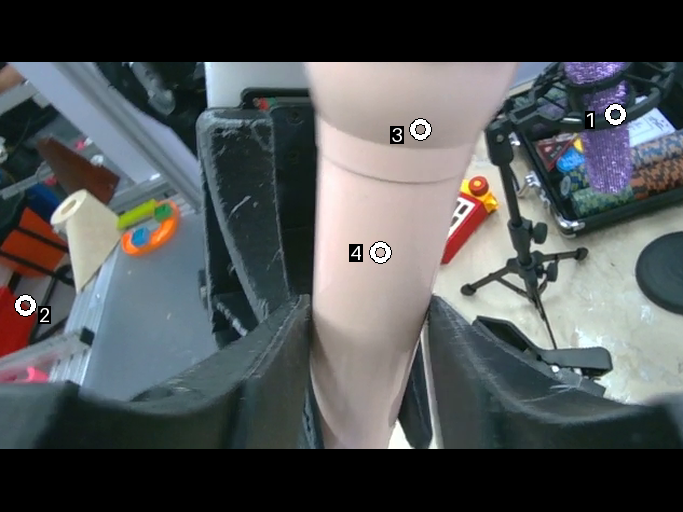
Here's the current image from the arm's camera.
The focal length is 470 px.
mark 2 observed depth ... 2454 millimetres
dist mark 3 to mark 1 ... 303 millimetres
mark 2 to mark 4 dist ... 2851 millimetres
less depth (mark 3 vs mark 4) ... mark 3
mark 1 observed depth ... 319 millimetres
